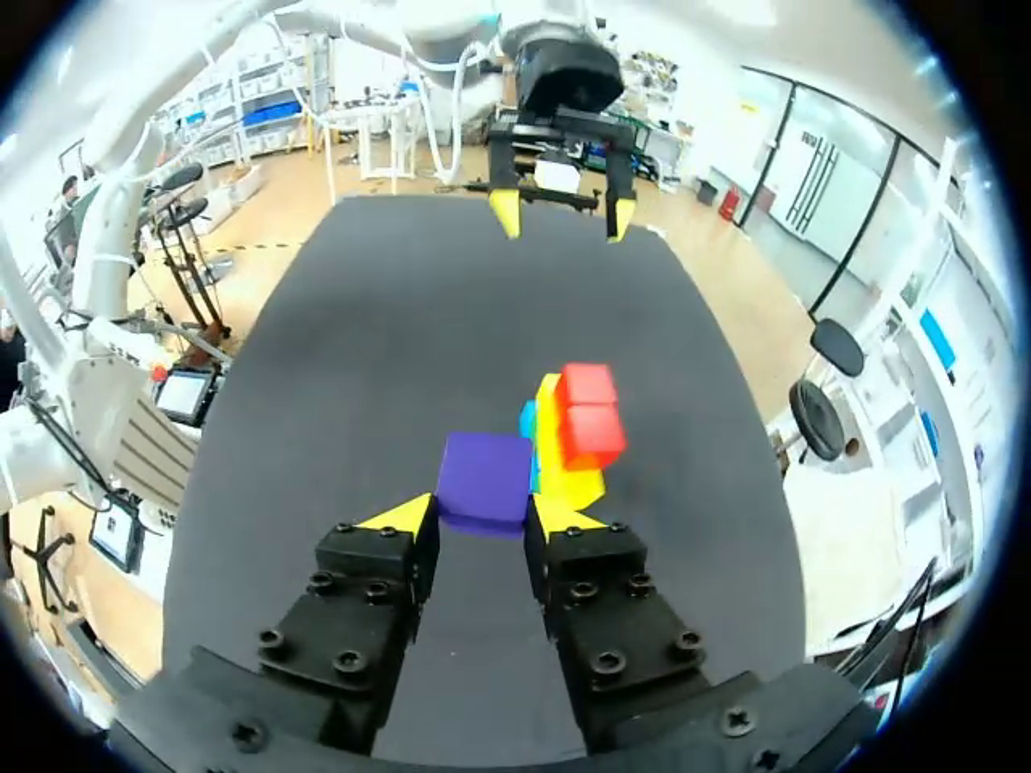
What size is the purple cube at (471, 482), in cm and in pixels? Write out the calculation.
Physical size ~ 2.8 cm
Endpoints: (439, 479), (527, 488)
Apparent size = sqrt((527 - 439)**2 + (488 - 479)**2) = 88 px
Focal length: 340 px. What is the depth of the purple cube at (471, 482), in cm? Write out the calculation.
Depth = focal length * physical size / apparent size = 340 * 2.8 / 88 = 10.8 cm
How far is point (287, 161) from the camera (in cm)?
283.7
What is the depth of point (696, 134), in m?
3.190
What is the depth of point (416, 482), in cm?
27.3
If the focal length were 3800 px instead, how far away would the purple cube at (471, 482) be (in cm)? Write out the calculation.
Depth = focal length * physical size / apparent size = 3800 * 2.8 / 88 = 120.9 cm
